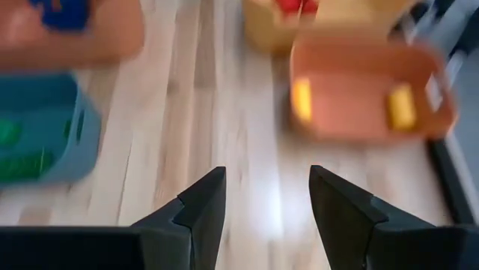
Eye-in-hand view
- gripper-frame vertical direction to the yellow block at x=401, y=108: down
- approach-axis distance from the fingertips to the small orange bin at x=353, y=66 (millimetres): 308
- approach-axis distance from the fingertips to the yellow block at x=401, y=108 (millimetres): 251
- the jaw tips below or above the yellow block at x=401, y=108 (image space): below
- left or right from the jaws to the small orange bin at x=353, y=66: right
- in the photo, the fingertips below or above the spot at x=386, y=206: above
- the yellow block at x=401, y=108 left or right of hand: right
